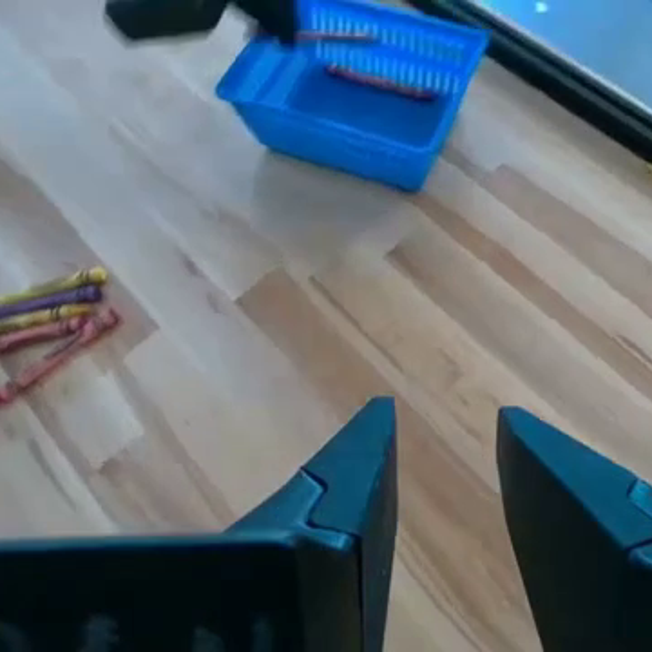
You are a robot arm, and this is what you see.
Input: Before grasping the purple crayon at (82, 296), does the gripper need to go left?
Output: yes
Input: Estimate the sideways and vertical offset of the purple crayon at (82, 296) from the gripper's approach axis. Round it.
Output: 22 centimeters to the left; 6 centimeters down
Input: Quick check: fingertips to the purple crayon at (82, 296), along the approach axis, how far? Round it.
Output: 27 centimeters
